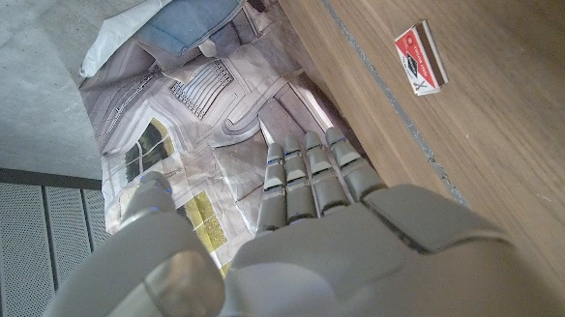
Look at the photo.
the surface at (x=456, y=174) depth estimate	24.7 cm
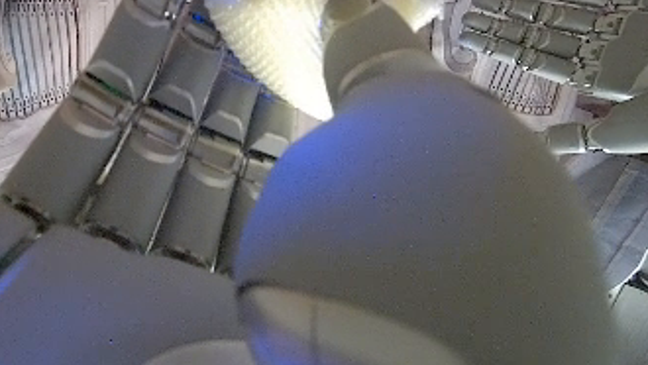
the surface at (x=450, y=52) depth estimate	89.2 cm
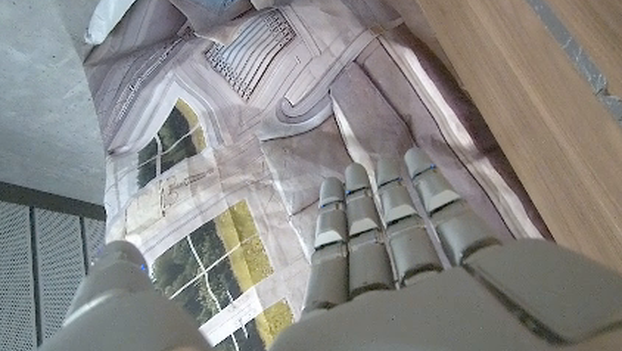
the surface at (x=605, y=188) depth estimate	28.0 cm
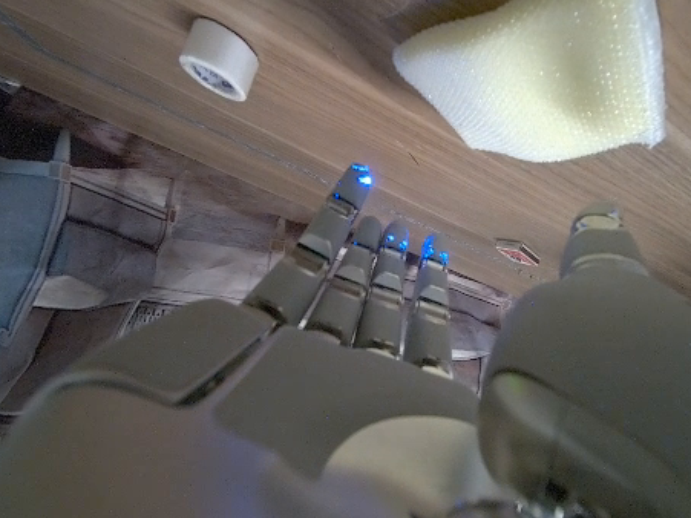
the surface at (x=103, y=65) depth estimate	39.2 cm
